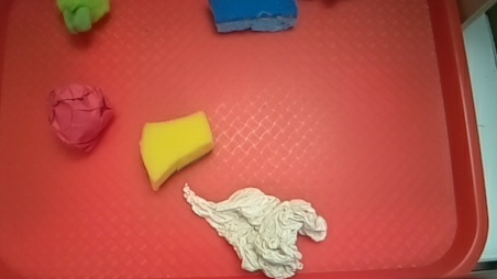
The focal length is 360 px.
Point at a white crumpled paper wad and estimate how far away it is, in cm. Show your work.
Pixel: (260, 227)
Edges: (241, 265), (260, 190)
Apparent span = √((260 - 241)² + (265 - 190)²) = 77 px
Real span ≈ 5.8 cm
Depth = focal length × real span / apparent span = 360 × 5.8 / 77 = 27.1 cm
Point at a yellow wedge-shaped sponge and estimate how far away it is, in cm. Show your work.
Pixel: (174, 147)
Edges: (142, 159), (213, 141)
Apparent span = √((213 - 142)² + (159 - 141)²) = 73 px
Real span ≈ 5.3 cm
Depth = focal length × real span / apparent span = 360 × 5.3 / 73 = 26.1 cm
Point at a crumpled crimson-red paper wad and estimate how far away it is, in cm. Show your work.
Pixel: (80, 115)
Edges: (81, 85), (81, 151)
Apparent span = 151 - 85 = 66 px
Real span ≈ 4.9 cm
Depth = focal length × real span / apparent span = 360 × 4.9 / 66 = 26.7 cm
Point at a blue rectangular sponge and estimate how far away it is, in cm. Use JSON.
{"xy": [250, 11], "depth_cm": 29.0}
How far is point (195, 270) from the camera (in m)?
0.280
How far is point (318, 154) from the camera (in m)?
0.294
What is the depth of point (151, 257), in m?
0.282
